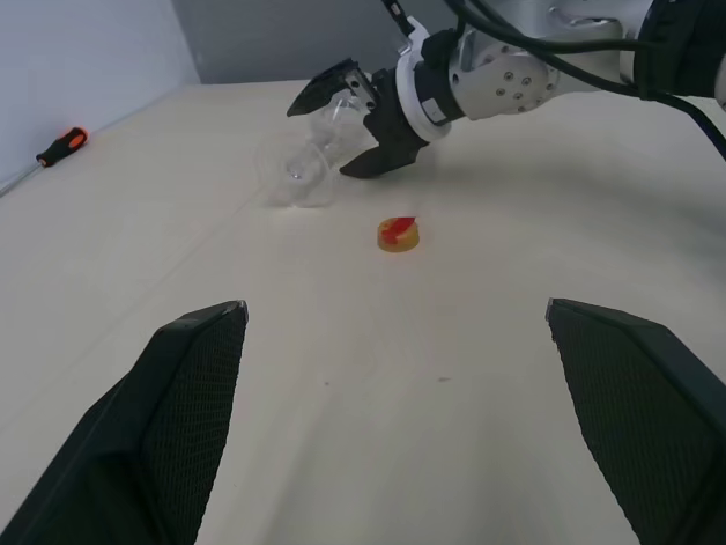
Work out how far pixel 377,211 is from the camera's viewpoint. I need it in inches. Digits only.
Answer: 14.1
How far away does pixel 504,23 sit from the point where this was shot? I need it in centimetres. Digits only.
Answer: 26.5
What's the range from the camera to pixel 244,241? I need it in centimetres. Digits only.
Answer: 35.8
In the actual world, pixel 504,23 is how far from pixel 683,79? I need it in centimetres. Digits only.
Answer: 10.2
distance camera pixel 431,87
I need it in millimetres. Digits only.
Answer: 323
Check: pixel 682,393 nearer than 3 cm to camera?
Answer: No.
